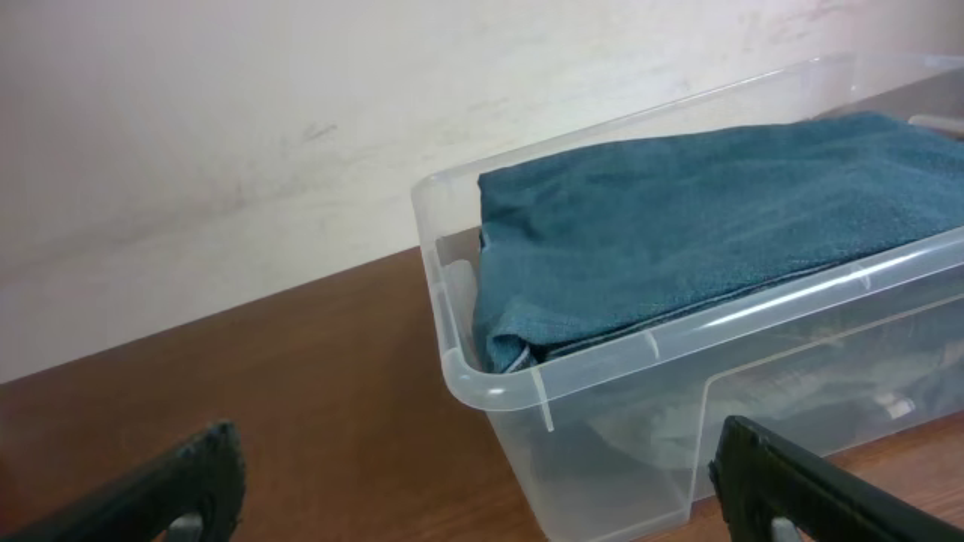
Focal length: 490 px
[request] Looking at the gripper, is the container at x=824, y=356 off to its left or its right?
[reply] right
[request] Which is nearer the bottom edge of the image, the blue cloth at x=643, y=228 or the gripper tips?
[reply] the gripper tips
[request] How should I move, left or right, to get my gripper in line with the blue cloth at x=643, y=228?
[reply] right
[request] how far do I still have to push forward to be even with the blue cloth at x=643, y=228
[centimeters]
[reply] approximately 22.1 centimeters
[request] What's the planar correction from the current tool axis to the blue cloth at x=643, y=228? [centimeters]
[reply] right by 10.2 centimeters and down by 3.9 centimeters
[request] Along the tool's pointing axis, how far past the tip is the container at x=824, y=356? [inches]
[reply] approximately 3.9 inches
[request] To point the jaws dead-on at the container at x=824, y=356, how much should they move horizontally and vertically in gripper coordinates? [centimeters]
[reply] right by 14.5 centimeters and down by 5.0 centimeters
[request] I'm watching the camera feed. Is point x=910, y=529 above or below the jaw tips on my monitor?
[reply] below
